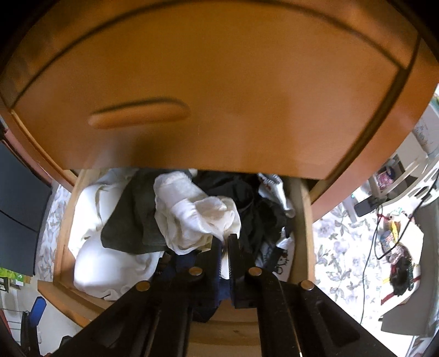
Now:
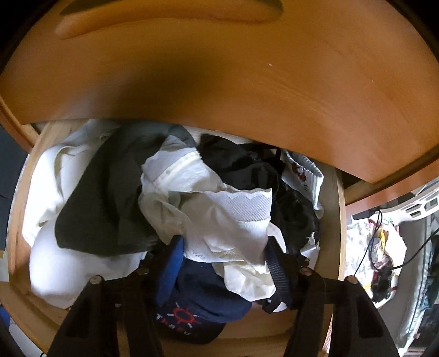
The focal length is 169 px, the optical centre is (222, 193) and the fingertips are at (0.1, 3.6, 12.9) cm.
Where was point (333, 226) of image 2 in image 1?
[301, 221]
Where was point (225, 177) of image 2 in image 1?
[209, 192]
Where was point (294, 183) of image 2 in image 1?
[266, 192]
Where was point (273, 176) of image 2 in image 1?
[248, 189]
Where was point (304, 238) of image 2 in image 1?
[278, 233]
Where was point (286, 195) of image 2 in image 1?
[259, 202]
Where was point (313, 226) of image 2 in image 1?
[283, 223]
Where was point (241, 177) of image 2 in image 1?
[221, 191]
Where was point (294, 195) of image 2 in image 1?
[264, 201]
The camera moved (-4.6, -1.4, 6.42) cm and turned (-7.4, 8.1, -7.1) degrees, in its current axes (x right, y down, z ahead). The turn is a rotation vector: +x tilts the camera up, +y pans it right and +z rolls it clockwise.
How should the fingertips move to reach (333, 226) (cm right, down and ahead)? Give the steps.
In image 1: (301, 221)
Lens distortion: too large to triangulate
Depth by eye ≈ 14.1 cm
Right of the camera ≈ 11.2 cm
Down from the camera ≈ 3.3 cm
From the fingertips = (right, down, depth) - fingertips = (11.2, 3.3, 14.1) - (0.1, 3.6, 12.9) = (11.1, -0.3, 1.2) cm
Is that point where the fingertips would close? no
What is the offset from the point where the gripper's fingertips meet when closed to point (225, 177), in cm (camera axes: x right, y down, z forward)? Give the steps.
In image 1: (209, 192)
Lens distortion: small
With the camera's turn undone = (209, 192) rotated by (7.4, -8.1, 7.1) degrees = (186, 167)
Shift in x = 186 - 225 = -39 px
Pixels from centre = 186 - 222 = -36 px
Depth = (focal length · move right - pixels from centre · move ahead) / shift = (169 · (-4.6) - (-36) · 6.42) / (-39) = (-777.4 - (-231.12)) / (-39) = -546.28 / (-39) = 14.0 cm
Right of the camera = (x - centre x) · depth / focal length = (225 - 222) · 14.0 / 169 = 0.2 cm
Down from the camera = (y - centre y) · depth / focal length = (177 - 193) · 14.0 / 169 = -1.3 cm
From the fingertips = (right, down, depth) - fingertips = (0.2, -1.3, 14.0) - (0.1, 3.6, 12.9) = (0.1, -4.9, 1.1) cm
Is that point where the fingertips would close? no
